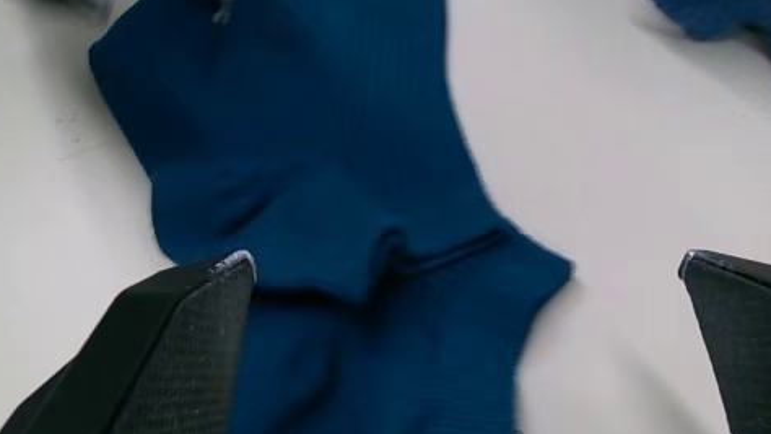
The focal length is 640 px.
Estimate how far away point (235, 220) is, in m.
0.18
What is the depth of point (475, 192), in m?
0.19
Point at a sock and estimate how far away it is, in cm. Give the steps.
Location: (291, 127)
Edges: (172, 255), (465, 150)
Size in the image = √((465 - 172)² + (255 - 150)²) = 311 px
Real size ≈ 9.1 cm
Depth = focal length · real size / size in the image = 640 · 9.1 / 311 = 18.7 cm
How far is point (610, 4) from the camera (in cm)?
24.4
